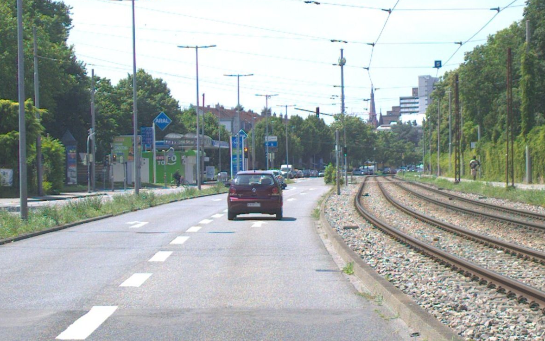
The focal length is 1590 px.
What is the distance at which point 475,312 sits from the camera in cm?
1576

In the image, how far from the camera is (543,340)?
42.4 feet

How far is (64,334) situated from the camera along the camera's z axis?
14727mm

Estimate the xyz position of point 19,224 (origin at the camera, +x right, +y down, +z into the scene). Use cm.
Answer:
(-552, 117, 3465)

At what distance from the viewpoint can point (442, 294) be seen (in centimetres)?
1812

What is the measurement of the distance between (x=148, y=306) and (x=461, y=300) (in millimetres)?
3571

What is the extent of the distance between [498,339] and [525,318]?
1.96 m

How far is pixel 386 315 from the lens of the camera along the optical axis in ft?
56.1

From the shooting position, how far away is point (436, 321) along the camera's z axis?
48.0ft

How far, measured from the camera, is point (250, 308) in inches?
696

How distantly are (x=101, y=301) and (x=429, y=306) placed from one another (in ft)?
13.0

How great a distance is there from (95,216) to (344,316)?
2922 centimetres

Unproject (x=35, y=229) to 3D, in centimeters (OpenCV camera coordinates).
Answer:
(-523, 130, 3496)

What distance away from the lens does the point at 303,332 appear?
1528 cm

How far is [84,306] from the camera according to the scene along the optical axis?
57.6 feet

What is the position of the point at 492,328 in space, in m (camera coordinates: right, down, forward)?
(1.91, 1.35, 13.73)

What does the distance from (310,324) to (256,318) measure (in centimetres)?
72
